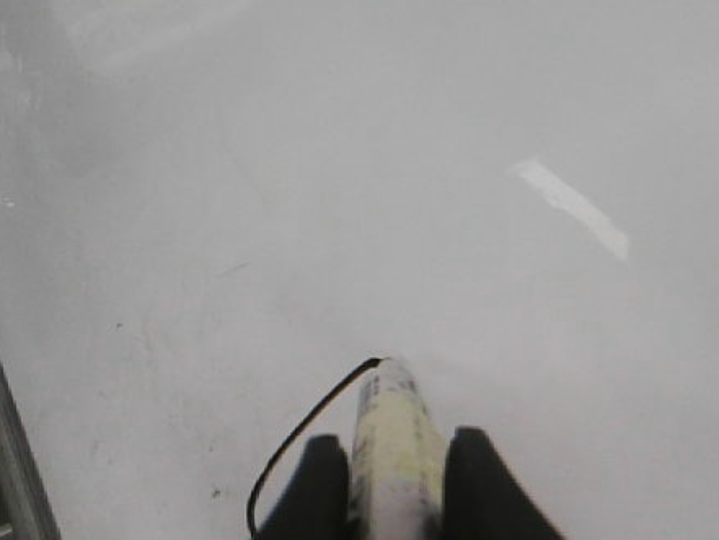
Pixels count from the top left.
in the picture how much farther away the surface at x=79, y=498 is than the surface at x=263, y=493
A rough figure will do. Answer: 6 centimeters
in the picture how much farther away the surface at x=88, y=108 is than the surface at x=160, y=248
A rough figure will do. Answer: 6 centimeters
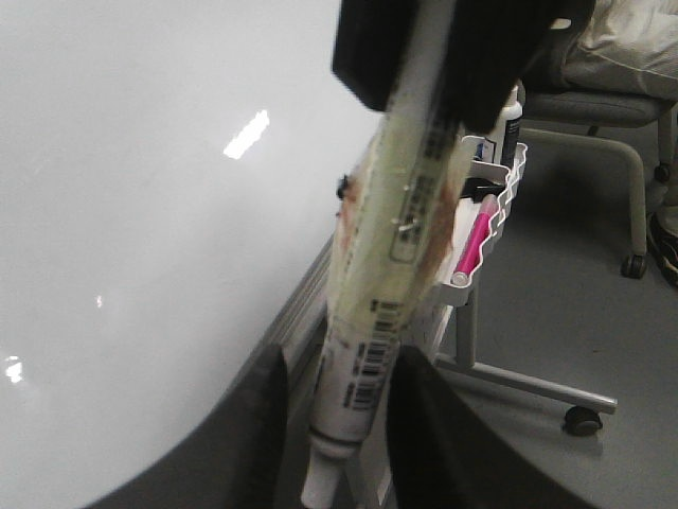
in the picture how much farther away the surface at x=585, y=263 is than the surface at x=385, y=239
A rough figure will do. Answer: 134 centimeters
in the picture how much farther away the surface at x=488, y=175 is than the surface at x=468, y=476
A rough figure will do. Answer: 53 centimeters
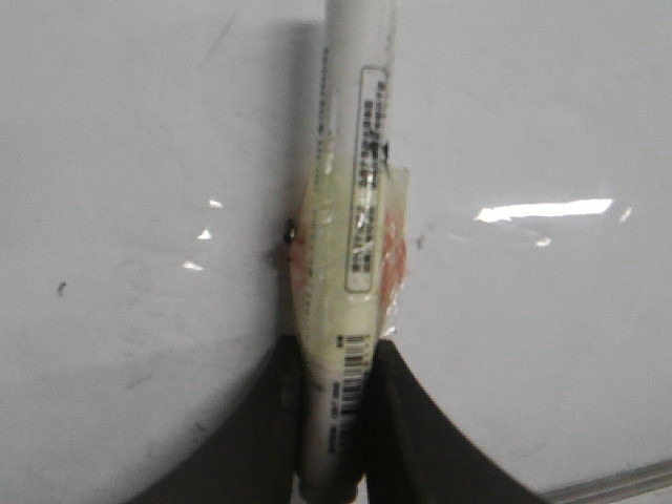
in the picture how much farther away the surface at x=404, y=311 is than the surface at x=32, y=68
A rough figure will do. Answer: 3 centimeters
